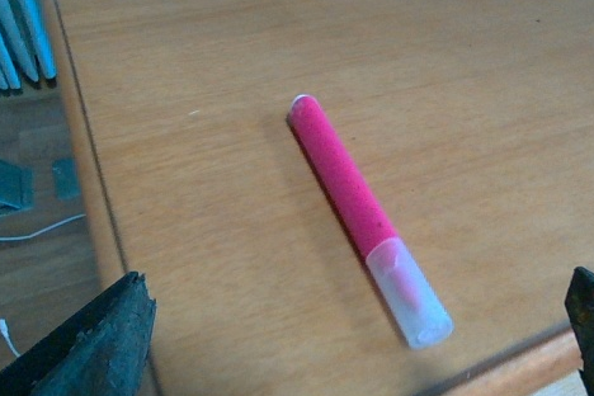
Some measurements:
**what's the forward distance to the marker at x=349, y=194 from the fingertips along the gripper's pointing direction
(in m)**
0.093

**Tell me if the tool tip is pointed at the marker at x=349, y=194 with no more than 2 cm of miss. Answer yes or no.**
no

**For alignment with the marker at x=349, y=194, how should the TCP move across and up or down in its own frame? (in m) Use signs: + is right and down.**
0.008, 0.033

